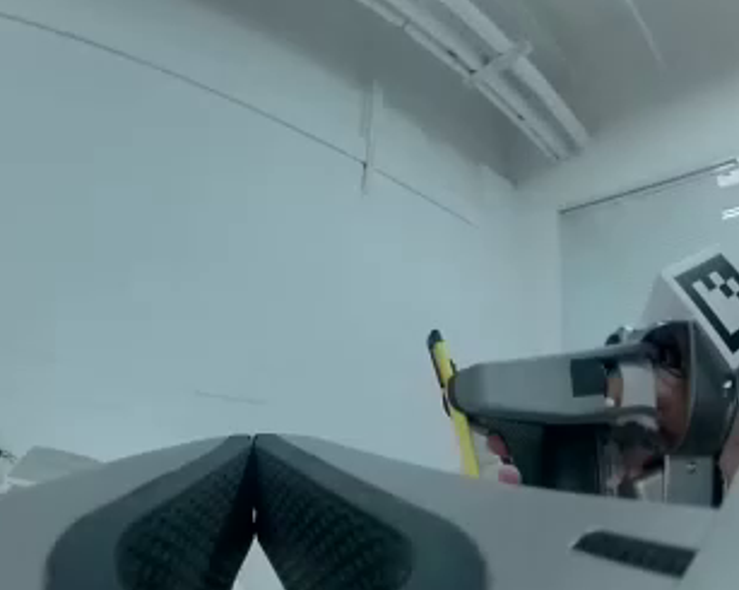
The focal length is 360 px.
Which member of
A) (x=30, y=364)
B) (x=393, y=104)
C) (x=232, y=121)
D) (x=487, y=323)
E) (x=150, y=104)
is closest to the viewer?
(x=30, y=364)

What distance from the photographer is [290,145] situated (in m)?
1.378

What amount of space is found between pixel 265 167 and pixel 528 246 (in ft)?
6.012

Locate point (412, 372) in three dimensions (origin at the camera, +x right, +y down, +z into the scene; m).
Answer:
(0.200, 0.346, 1.693)

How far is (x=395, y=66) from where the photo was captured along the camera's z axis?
1.967m

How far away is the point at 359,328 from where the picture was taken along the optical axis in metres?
1.508

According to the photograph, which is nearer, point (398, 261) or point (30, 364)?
point (30, 364)

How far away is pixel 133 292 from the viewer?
0.923m

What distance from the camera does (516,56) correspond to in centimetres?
162.0

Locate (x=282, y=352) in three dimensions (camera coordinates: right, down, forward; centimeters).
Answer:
(-29.7, 20.8, 125.6)

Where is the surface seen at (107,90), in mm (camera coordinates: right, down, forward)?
(-841, -702, 886)

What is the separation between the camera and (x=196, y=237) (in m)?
1.076

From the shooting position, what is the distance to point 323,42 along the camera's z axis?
1607mm

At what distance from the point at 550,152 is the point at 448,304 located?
1.321 m

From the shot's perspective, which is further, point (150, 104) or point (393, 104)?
point (393, 104)

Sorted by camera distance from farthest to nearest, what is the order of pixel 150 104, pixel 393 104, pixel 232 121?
1. pixel 393 104
2. pixel 232 121
3. pixel 150 104

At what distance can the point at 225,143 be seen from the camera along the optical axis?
118.0 centimetres

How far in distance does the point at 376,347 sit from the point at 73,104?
1.475 metres

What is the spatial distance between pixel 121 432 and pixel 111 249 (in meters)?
0.559

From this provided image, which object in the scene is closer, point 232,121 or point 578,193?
point 232,121

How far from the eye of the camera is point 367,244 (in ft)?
5.229

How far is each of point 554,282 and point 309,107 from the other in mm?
1763

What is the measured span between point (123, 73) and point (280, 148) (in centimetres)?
66.7
